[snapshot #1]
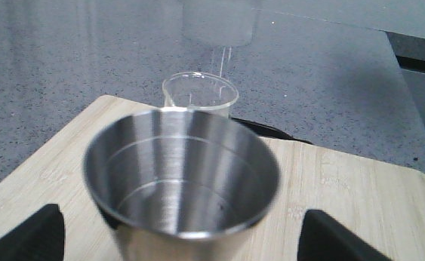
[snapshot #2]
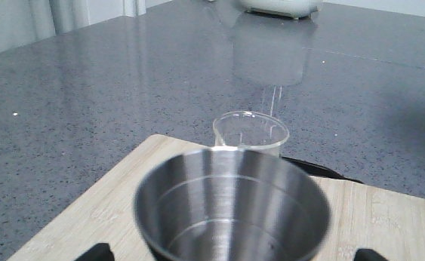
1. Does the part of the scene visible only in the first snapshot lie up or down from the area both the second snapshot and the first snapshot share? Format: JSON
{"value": "down"}
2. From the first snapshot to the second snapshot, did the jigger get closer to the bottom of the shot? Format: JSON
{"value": "yes"}
